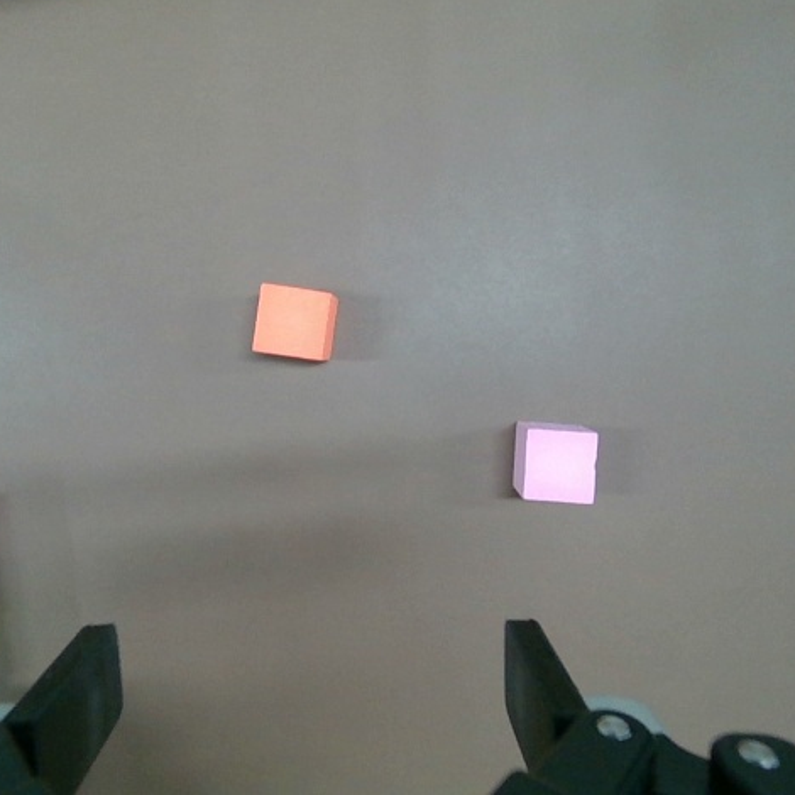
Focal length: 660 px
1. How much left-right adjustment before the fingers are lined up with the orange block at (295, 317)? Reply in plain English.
To line the gripper up with the orange block at (295, 317), it needs to move 39 mm to the left.
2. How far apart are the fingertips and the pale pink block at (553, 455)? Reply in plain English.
From the end effector fingertips to the pale pink block at (553, 455) it is 431 mm.
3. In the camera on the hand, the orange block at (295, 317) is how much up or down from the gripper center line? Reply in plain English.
Measured in the wrist cam image, the orange block at (295, 317)'s vertical distance from the end effector's aim line is 77 mm up.
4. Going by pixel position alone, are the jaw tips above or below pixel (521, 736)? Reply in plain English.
The jaw tips appear above pixel (521, 736) in the shot.
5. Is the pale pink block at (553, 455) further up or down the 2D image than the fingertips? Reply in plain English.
The pale pink block at (553, 455) is further up in the 2D image.
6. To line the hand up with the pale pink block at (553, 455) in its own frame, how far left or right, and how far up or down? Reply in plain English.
The sideways and vertical offset from the gripper's axis to the pale pink block at (553, 455) is 181 mm to the right and 40 mm down.
